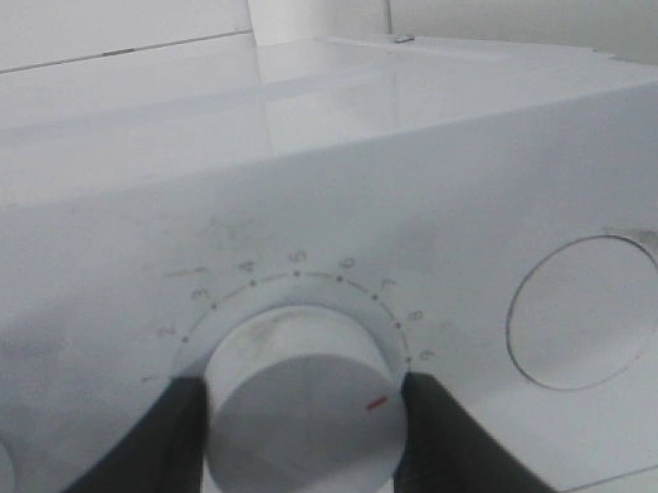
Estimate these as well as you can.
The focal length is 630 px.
<question>How wide do my fingers need to spread to hold the flat round disc in millimetres? Roughly is fine.</question>
<answer>38 mm</answer>
<question>At what distance from the camera does the flat round disc appear in millimetres? Roughly is fine.</question>
<answer>141 mm</answer>
